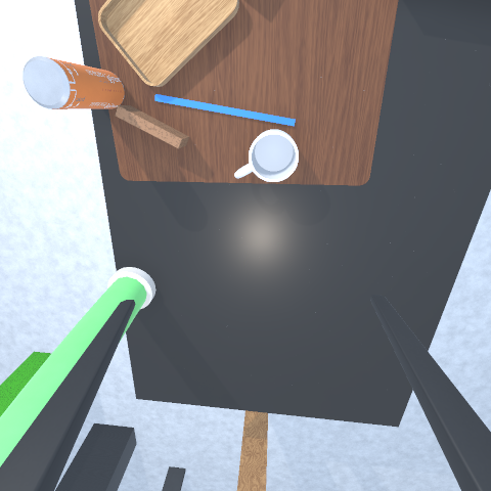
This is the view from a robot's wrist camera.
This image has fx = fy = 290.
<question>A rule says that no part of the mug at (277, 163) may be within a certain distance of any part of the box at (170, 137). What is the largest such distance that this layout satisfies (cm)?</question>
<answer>9.0</answer>
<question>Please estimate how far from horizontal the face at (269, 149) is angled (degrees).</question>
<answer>0</answer>
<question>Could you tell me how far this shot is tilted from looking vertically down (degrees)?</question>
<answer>27</answer>
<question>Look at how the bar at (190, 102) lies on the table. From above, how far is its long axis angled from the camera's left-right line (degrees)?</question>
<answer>9</answer>
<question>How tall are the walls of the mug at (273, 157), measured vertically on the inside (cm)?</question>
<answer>5.2</answer>
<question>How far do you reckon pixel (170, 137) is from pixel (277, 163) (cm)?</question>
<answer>16.8</answer>
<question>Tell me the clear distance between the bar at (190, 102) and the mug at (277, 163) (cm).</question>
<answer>0.9</answer>
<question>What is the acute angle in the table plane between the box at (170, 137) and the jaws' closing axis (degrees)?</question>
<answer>28</answer>
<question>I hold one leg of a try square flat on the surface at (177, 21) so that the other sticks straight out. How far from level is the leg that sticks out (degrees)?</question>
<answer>90</answer>
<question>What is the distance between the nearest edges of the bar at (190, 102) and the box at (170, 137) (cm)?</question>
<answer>2.4</answer>
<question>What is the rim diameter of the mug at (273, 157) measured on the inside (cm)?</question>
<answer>6.2</answer>
